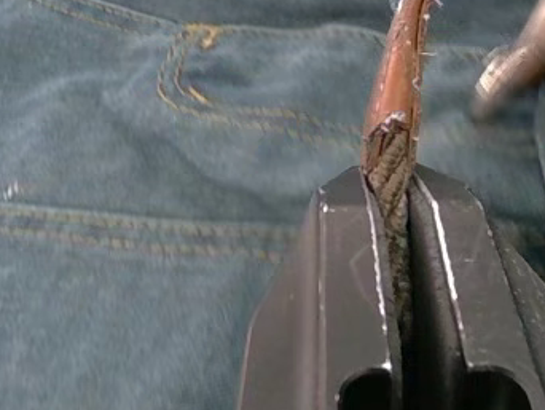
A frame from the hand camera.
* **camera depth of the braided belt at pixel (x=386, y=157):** 0.085 metres
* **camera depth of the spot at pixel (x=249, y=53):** 0.203 metres
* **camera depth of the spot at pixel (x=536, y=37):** 0.148 metres
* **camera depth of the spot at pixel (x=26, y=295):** 0.188 metres
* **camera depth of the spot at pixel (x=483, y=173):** 0.149 metres
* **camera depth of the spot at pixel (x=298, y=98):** 0.183 metres
